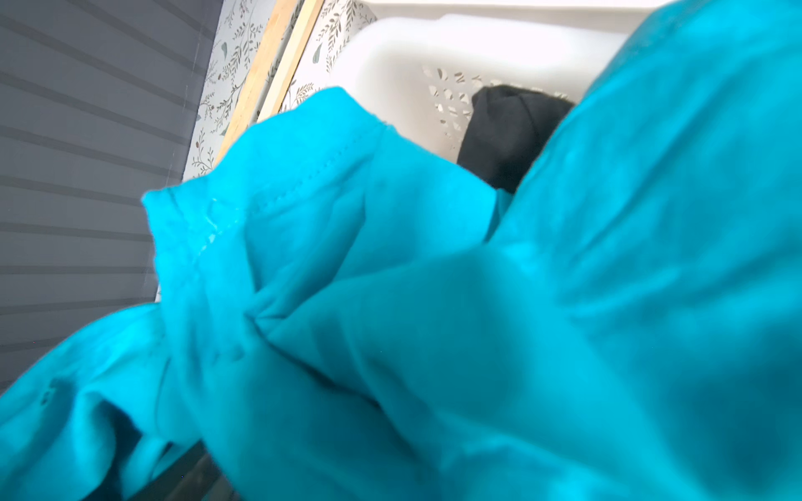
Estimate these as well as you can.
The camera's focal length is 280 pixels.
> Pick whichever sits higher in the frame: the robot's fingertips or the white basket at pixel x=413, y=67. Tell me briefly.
In the frame, the white basket at pixel x=413, y=67 appears higher than the robot's fingertips.
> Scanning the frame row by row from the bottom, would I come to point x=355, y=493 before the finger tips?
Yes.
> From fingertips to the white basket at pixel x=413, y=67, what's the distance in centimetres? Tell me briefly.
The gap is 16.1 centimeters.
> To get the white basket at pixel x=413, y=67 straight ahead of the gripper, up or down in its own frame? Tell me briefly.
You'd move up.
